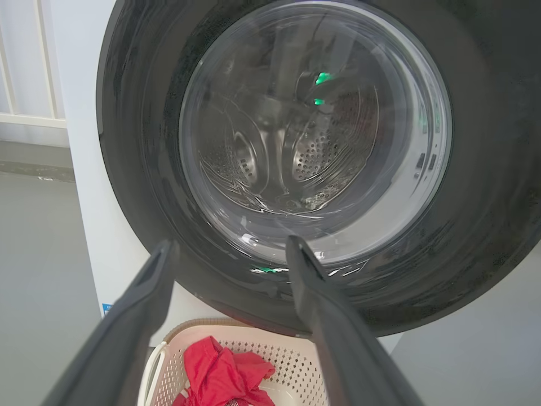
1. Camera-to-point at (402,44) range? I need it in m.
0.320 metres
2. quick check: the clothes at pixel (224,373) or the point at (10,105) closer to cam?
the clothes at pixel (224,373)
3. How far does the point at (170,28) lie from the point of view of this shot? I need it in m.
0.259 metres
